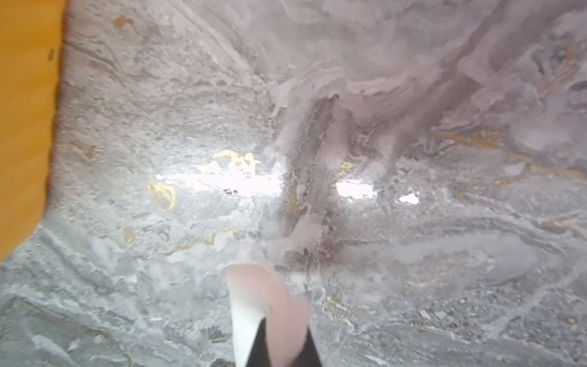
Input: Need depth of the spot at pixel (x=270, y=313) from the camera. A rough figure will do.
Output: Maybe 0.10 meters.
Input: Need depth of the spot at pixel (x=17, y=208) from the camera. A rough figure will do.
Output: Maybe 0.14 meters.
Input: Need depth of the spot at pixel (x=374, y=49) from the camera. A rough figure will do.
Output: Maybe 0.12 meters.
Input: Need depth of the spot at pixel (x=230, y=244) from the camera. A rough figure will do.
Output: Maybe 0.17 meters.
Input: Need depth of the spot at pixel (x=435, y=137) from the camera. A rough figure will do.
Output: Maybe 0.13 meters.
